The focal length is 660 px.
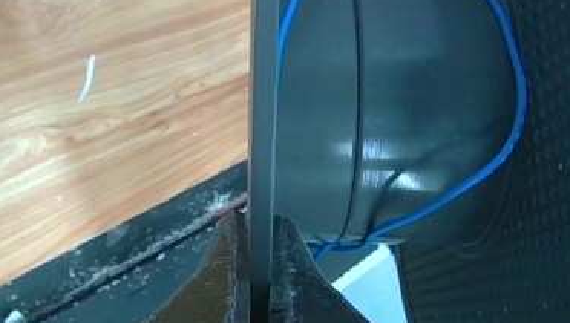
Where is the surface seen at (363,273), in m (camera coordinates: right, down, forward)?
(0.078, 0.111, 0.665)

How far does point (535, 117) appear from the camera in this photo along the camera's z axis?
0.148 metres

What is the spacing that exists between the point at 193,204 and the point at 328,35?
0.402 m

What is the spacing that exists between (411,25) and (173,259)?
396 millimetres

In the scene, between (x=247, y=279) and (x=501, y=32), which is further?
(x=501, y=32)

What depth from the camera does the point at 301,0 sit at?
16.7 cm

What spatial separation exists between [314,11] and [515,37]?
49 millimetres

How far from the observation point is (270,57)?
101 millimetres

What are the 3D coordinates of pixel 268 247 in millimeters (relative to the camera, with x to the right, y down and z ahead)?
(-3, 13, 105)

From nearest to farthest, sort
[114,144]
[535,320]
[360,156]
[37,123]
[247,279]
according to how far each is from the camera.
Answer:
[247,279]
[535,320]
[360,156]
[37,123]
[114,144]

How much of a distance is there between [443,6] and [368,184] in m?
0.049

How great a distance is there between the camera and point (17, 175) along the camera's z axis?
0.436m

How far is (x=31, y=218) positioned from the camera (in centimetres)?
44.6

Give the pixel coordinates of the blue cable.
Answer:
(521, 91)

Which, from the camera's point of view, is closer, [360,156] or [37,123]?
[360,156]

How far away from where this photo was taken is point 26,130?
0.436 m

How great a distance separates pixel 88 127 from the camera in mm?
465

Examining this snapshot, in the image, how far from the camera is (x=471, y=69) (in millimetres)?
162
